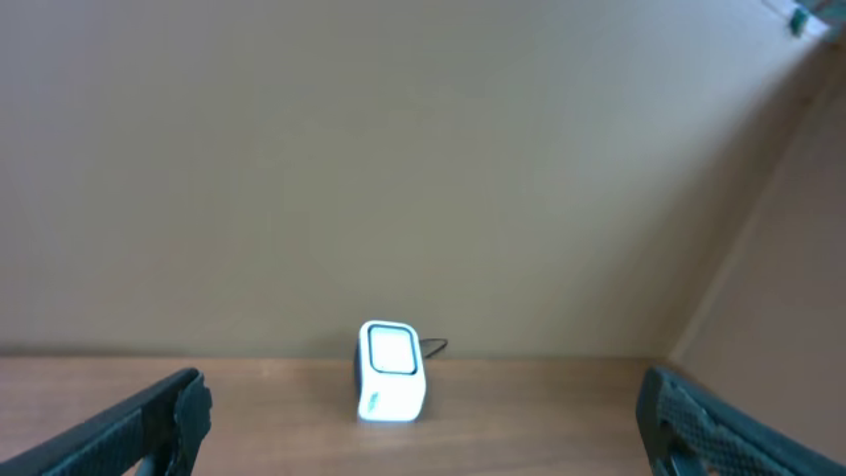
Prompt: How wide must the gripper open to fit around the white barcode scanner at 389,358?
1: 3.8 inches
2: 2.0 inches
Response: 1: 3.8 inches

Prompt: Where along the depth axis is the white barcode scanner at 389,358, counting from the camera?
1: 23.6 inches
2: 35.7 inches
Response: 1: 23.6 inches

Prompt: Longest visible extent of the white barcode scanner at 389,358?
1: 5.4 inches
2: 1.5 inches
3: 2.3 inches
4: 3.5 inches
Response: 1: 5.4 inches

